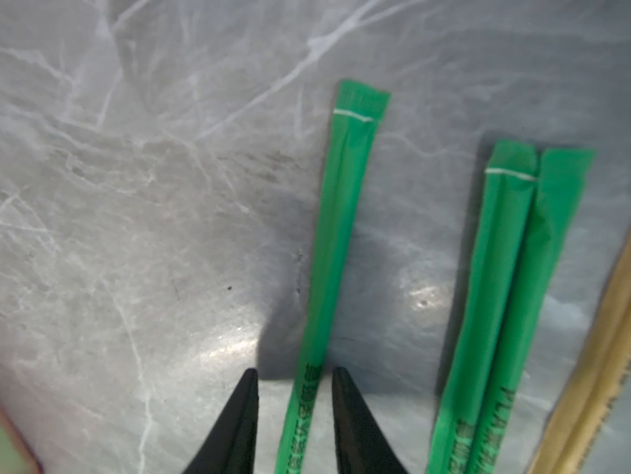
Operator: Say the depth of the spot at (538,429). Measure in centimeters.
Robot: 9.8 centimeters
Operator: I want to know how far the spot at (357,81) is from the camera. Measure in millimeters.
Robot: 74 millimeters
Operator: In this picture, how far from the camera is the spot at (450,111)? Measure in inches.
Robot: 3.0 inches
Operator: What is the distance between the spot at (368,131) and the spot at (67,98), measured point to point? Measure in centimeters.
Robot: 9.6 centimeters
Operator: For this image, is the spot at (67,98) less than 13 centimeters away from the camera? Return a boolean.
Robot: true
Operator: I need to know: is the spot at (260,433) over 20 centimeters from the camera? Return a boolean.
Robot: false
